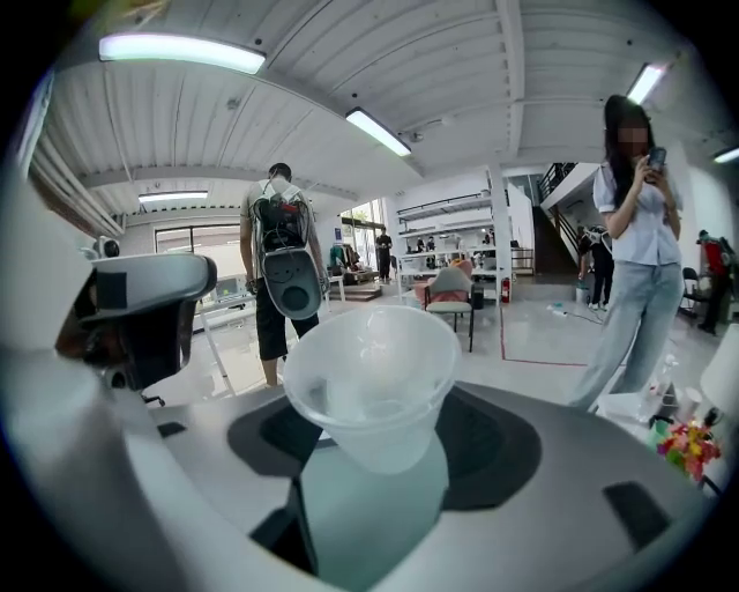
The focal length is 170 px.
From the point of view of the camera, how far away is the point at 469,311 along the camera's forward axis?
150.0 cm

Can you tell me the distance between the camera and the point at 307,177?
304.1cm

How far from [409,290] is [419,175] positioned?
8.449 ft

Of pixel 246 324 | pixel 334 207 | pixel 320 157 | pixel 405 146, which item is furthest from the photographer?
pixel 334 207

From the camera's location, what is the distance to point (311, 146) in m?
2.11

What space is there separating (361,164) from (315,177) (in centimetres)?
101.4

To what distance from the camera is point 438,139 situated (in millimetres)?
2220

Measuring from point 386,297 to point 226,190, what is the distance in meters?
4.40

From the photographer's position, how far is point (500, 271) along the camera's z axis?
269.2cm

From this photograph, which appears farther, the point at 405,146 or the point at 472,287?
the point at 405,146

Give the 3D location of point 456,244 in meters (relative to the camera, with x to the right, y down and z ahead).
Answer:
(1.475, -0.909, 2.972)

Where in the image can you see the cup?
(371,375)

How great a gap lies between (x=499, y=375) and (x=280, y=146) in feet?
12.57

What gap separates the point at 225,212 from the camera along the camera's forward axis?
330.2cm

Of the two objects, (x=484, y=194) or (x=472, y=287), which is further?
(x=484, y=194)

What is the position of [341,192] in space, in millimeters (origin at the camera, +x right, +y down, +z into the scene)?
(-885, -2533, 3935)

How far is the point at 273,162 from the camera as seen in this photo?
7.445ft

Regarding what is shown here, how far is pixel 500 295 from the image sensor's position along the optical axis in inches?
111.24
